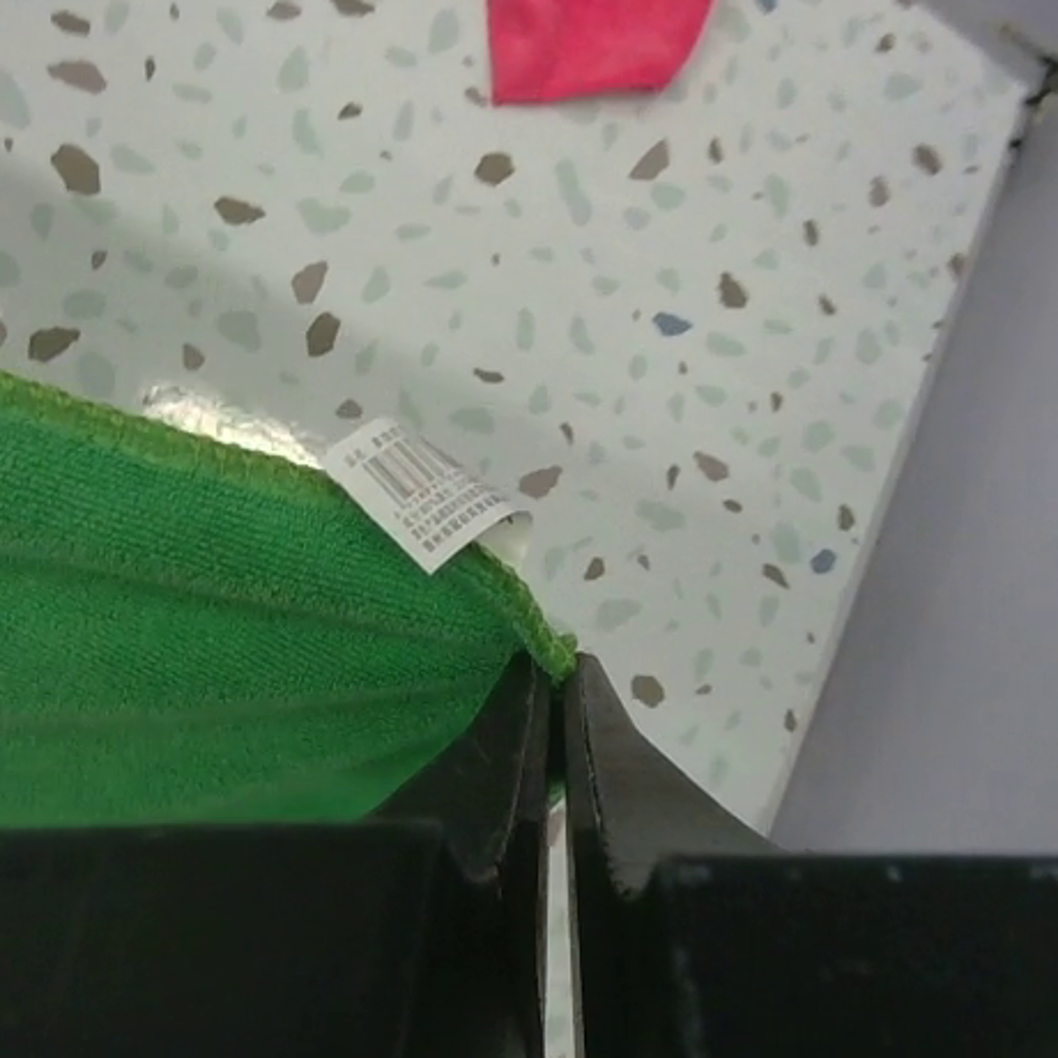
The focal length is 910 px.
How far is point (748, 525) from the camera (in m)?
0.459
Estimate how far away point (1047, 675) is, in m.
0.393
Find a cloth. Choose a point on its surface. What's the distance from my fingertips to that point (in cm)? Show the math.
Where the fingertips would meet: at (557, 675), depth ≈ 14.9 cm
Cloth: at (555, 47), depth ≈ 41.5 cm
Forward = object depth − fingertip depth = 41.5 − 14.9 = 26.6 cm
Right of the fingertips ≈ -0.3 cm
Down from the fingertips ≈ -25.8 cm
Total distance = √(forward² + right² + down²) = √(26.6² + (-0.3)² + (-25.8)²) = 37.1 cm
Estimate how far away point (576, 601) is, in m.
0.430
